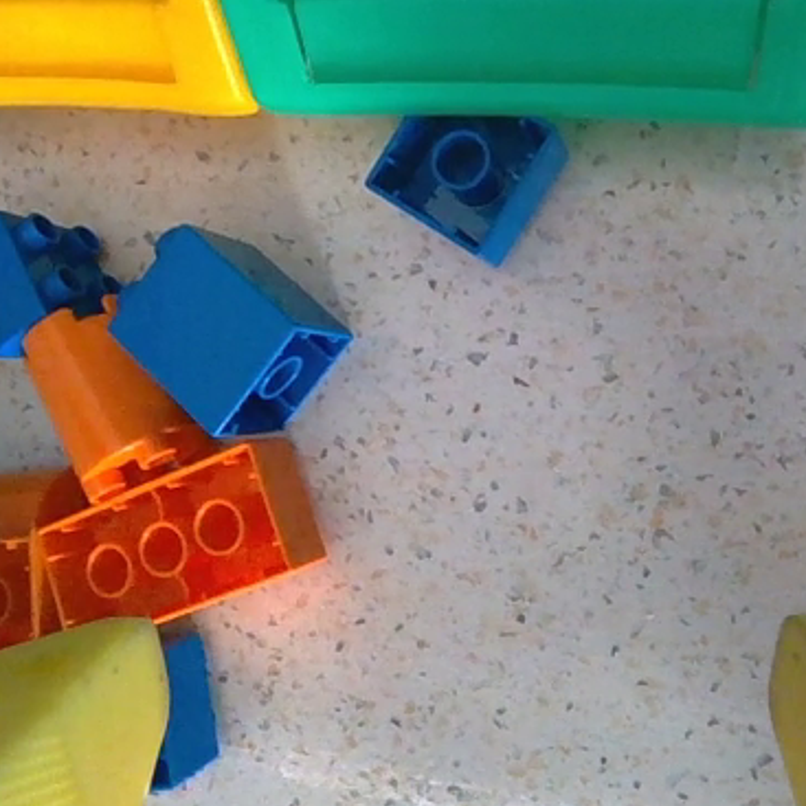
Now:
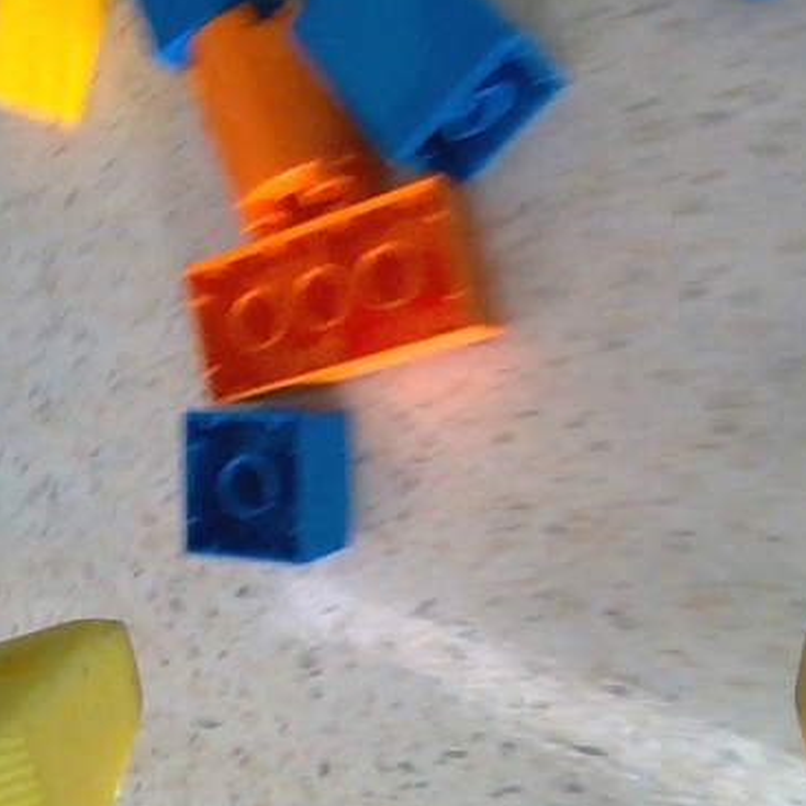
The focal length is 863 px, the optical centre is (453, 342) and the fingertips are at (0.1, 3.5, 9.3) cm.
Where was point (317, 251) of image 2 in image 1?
[155, 508]
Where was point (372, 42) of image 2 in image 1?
[180, 339]
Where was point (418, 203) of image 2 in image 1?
[240, 461]
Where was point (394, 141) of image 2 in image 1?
[207, 422]
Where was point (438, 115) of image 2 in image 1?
[240, 399]
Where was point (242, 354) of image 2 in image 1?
[99, 602]
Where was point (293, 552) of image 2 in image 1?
[166, 776]
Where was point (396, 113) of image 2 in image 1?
[206, 398]
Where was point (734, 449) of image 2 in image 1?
[530, 634]
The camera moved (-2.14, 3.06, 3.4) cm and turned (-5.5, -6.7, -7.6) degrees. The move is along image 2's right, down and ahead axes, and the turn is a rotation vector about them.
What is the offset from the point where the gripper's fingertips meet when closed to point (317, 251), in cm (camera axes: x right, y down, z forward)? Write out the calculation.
Match in image 1: (155, 508)
Lens distortion: small
Without the rotation = (155, 508) rotated by (5.5, 6.7, 7.6) degrees = (254, 387)
Shift in y = 387 - 251 = 136 px
Pixels from centre = 387 - 342 = 45 px
Depth = (focal length * move down - pixels from centre * move ahead) / shift = (863 * 3.06 - 45 * 3.4) / 136 = (2640.78 - 153) / 136 = 2487.78 / 136 = 18.3 cm
Right of the camera = (x - centre x) * depth / focal length = (317 - 453) * 18.3 / 863 = -2.9 cm
Down from the camera = (y - centre y) * depth / focal length = (251 - 342) * 18.3 / 863 = -1.9 cm
Offset = (right, down, depth) - fingertips = (-2.9, -1.9, 18.3) - (0.1, 3.5, 9.3) = (-3.0, -5.4, 9.0) cm
Between the fingers? no
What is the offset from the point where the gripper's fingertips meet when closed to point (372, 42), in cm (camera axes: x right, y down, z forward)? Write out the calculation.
Match in image 1: (180, 339)
Lens distortion: small
Without the rotation = (180, 339) rotated by (5.5, 6.7, 7.6) degrees = (294, 229)
Shift in y = 229 - 42 = 187 px
Pixels from centre = 229 - 342 = -113 px
Depth = (focal length * move down - pixels from centre * move ahead) / shift = (863 * 3.06 - (-113) * 3.4) / 187 = (2640.78 - (-384.2)) / 187 = 3024.98 / 187 = 16.2 cm
Right of the camera = (x - centre x) * depth / focal length = (372 - 453) * 16.2 / 863 = -1.5 cm
Down from the camera = (y - centre y) * depth / focal length = (42 - 342) * 16.2 / 863 = -5.6 cm
Offset = (right, down, depth) - fingertips = (-1.5, -5.6, 16.2) - (0.1, 3.5, 9.3) = (-1.6, -9.1, 6.9) cm
Between the fingers? no
